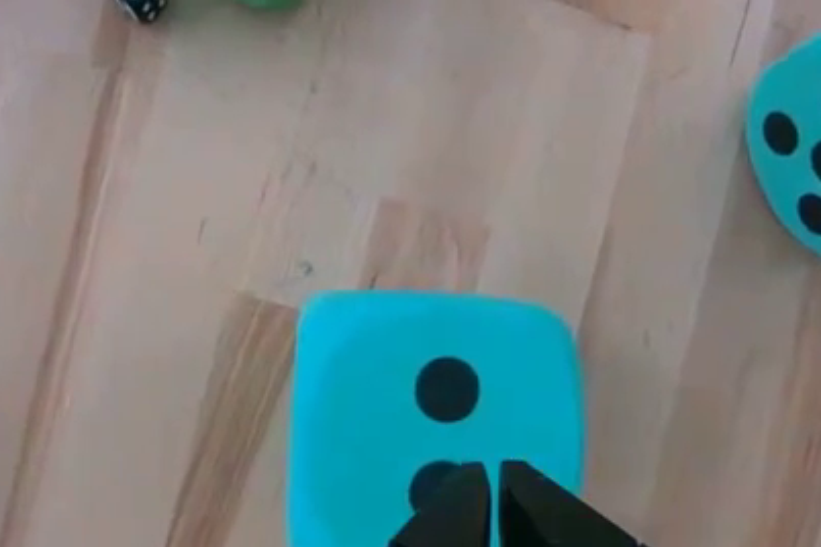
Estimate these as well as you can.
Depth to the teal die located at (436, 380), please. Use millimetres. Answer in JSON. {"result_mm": 171}
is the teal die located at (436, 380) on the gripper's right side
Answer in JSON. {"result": false}
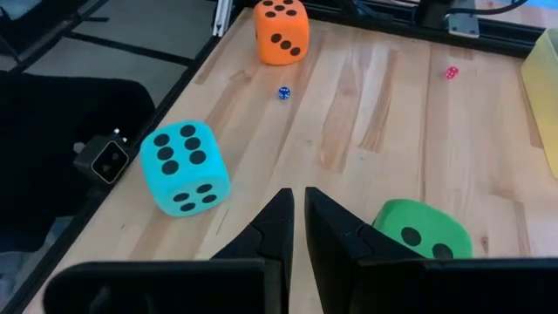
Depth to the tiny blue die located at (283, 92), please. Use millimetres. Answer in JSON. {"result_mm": 438}
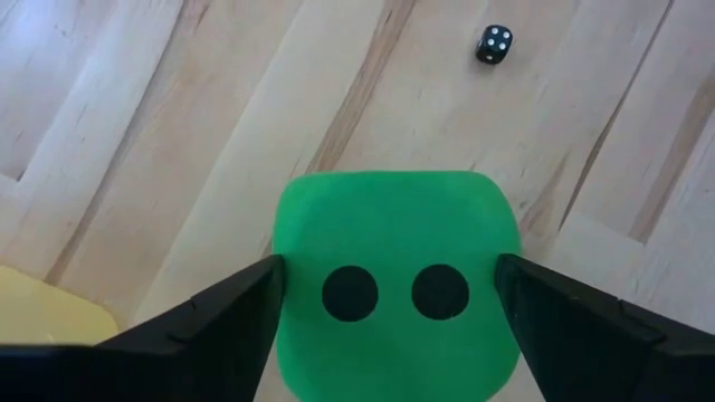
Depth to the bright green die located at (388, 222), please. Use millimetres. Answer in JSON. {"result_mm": 106}
